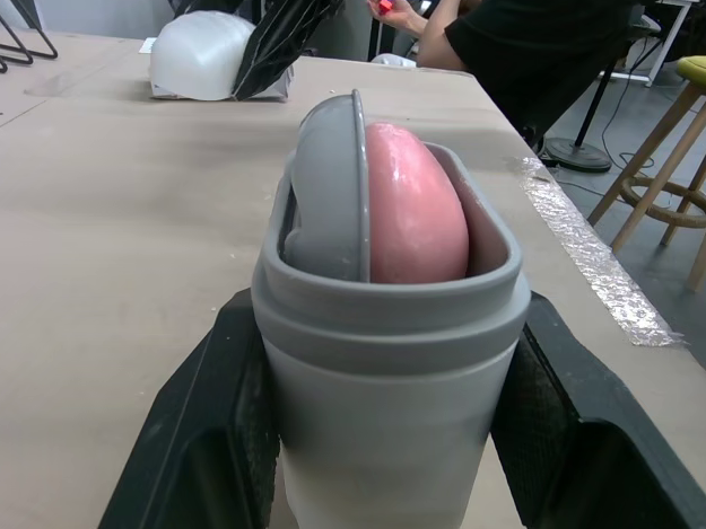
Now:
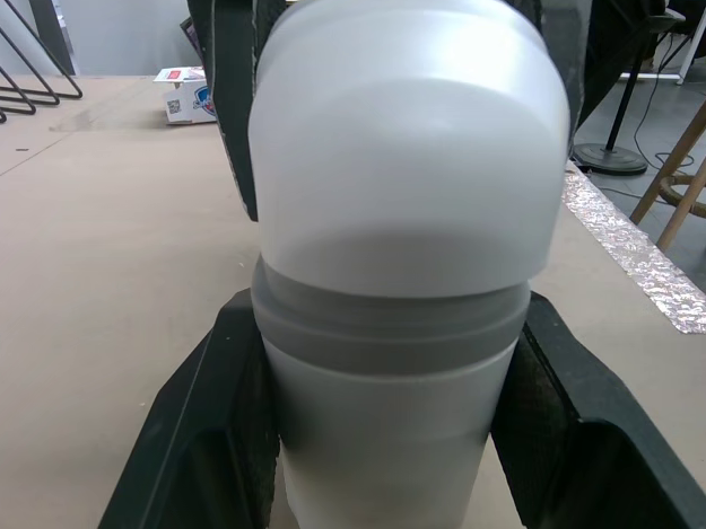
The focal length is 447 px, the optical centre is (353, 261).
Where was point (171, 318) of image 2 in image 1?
[164, 308]
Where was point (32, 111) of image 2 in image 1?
[3, 69]
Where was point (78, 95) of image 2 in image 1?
[53, 55]
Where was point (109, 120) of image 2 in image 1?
[87, 86]
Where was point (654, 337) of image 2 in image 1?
[610, 348]
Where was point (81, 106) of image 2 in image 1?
[57, 68]
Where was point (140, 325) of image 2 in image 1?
[134, 313]
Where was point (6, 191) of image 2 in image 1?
out of view
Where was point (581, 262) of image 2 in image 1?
[550, 272]
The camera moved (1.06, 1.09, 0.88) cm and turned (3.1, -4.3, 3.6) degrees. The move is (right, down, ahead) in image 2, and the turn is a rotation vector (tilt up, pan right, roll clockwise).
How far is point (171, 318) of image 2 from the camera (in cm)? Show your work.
In image 1: (164, 308)
Lens distortion: small
With the camera's turn undone = (164, 308) rotated by (-3.1, 4.3, -3.6) degrees = (205, 341)
Shift in x = 205 - 171 = 34 px
Pixels from centre = 205 - 353 = -148 px
Depth = (focal length * move right - pixels from centre * move ahead) / shift = (447 * 1.06 - (-148) * 0.88) / 34 = (473.82 - (-130.24)) / 34 = 604.06 / 34 = 17.8 cm
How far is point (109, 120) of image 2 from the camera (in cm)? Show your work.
In image 1: (87, 86)
Lens distortion: small
With the camera's turn undone = (87, 86) rotated by (-3.1, 4.3, -3.6) degrees = (126, 135)
Shift in x = 126 - 109 = 17 px
Pixels from centre = 126 - 353 = -227 px
Depth = (focal length * move right - pixels from centre * move ahead) / shift = (447 * 1.06 - (-227) * 0.88) / 17 = (473.82 - (-199.76)) / 17 = 673.58 / 17 = 39.6 cm
